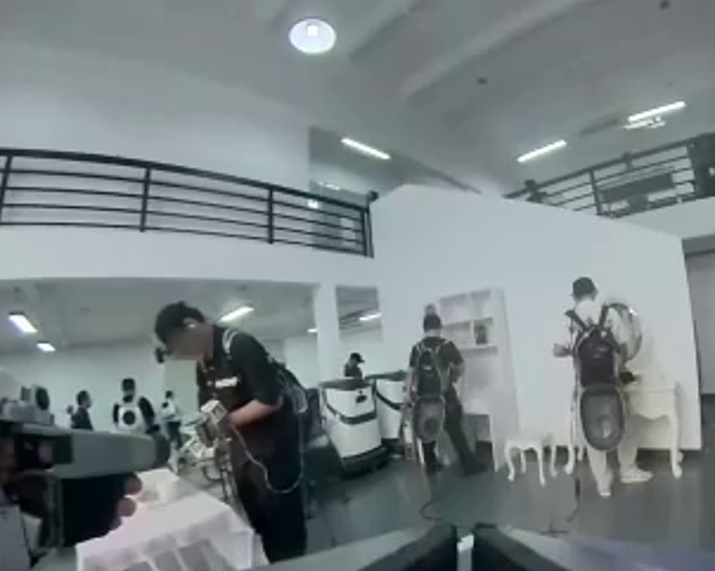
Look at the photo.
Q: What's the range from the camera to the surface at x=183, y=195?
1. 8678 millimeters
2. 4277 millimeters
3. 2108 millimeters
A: 2
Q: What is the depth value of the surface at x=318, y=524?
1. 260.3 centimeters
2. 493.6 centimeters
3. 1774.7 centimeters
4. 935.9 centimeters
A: 1
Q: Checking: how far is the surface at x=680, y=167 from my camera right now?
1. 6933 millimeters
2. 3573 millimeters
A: 2
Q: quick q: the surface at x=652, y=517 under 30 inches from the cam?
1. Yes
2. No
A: 2
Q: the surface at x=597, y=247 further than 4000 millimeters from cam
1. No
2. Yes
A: 1
